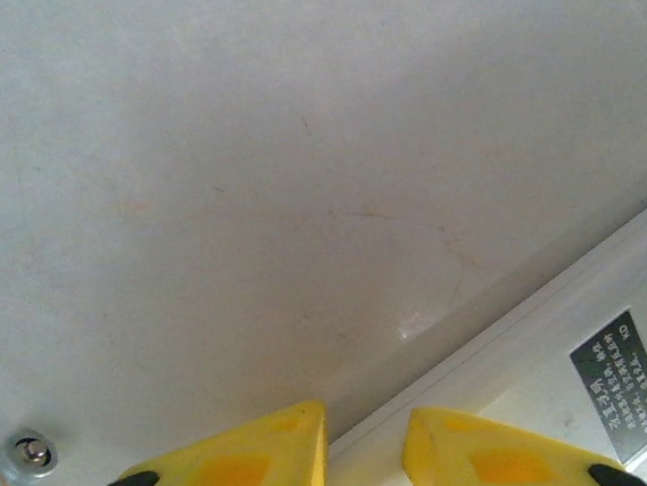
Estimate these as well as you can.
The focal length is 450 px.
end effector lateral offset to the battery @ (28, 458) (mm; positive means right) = -63
